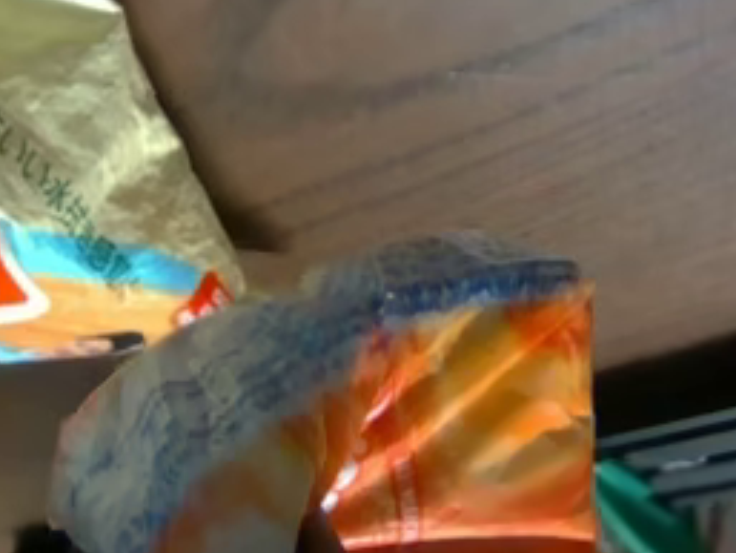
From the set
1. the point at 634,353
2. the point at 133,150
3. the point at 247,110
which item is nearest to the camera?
the point at 133,150

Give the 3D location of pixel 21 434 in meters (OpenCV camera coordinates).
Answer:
(-0.150, 0.069, 0.386)

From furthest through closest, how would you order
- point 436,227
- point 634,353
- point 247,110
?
1. point 634,353
2. point 436,227
3. point 247,110

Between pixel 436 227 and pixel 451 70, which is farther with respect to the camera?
pixel 436 227

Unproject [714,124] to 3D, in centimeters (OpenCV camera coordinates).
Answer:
(7.4, -3.4, 22.1)

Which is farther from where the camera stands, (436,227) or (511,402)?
(436,227)

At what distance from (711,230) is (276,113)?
0.368ft

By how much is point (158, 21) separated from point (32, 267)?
0.062m

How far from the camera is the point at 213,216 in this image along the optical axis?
23.7cm

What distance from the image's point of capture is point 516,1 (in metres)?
0.196

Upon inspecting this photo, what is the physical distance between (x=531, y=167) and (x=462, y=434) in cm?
13.6

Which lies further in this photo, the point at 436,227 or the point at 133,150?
the point at 436,227

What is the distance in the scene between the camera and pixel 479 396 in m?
0.110

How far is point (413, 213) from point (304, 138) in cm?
3.8

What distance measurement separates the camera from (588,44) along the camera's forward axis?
20.4cm

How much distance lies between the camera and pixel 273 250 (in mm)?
269

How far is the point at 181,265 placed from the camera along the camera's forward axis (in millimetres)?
223

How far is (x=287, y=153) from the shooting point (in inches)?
9.28

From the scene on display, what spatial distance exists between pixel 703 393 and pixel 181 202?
0.167 meters

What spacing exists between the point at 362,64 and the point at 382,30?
0.036 ft

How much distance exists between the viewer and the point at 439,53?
0.207 meters

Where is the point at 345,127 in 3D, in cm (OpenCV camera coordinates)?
(-0.6, -3.6, 22.7)

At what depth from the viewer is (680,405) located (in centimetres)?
29.4
